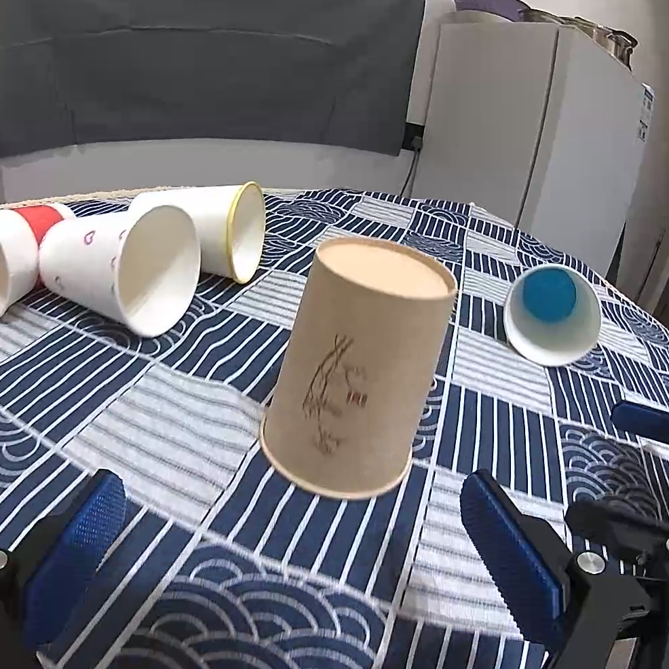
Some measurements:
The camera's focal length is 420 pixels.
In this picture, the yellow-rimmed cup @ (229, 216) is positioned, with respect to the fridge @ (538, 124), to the left.
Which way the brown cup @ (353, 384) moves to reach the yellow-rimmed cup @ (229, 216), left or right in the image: left.
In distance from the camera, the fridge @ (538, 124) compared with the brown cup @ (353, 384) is farther.
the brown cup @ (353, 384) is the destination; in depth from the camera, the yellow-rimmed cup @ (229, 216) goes closer
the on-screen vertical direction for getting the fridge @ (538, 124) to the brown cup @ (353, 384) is down
